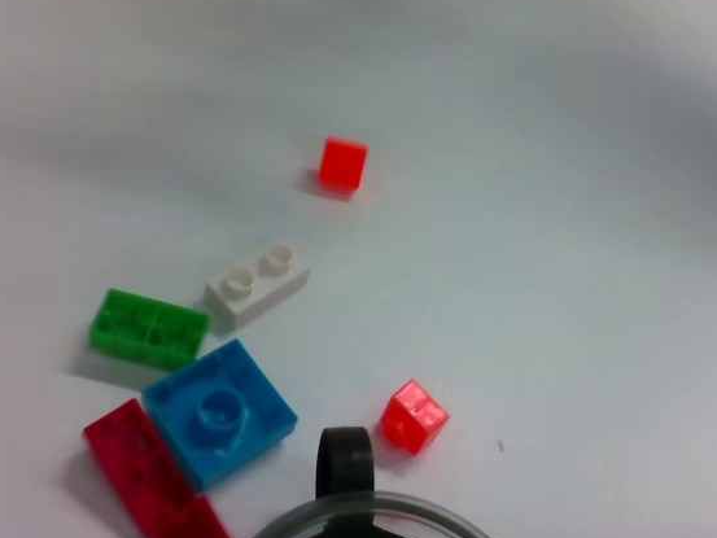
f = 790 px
Which is farther from the spot the photo was taken from, the surface at [7, 396] or the surface at [567, 281]? Answer: the surface at [567, 281]
How far away does the surface at [556, 331] sit from the point where this was shot? Answer: around 27.9 centimeters
What depth does the camera see the surface at [595, 165] at? Answer: around 33.5 centimeters
How far off is the surface at [412, 201] from whoever took this picture? Answer: around 30.3 centimeters
If I'm looking through this camera, how far away is the surface at [407, 208]? Answer: around 30.1 centimeters
How far is the surface at [420, 173] from me, looking through this camera? Answer: around 31.3 centimeters
Let me check the distance from the surface at [407, 208] to the surface at [420, 173]. Answer: around 2.0 centimeters
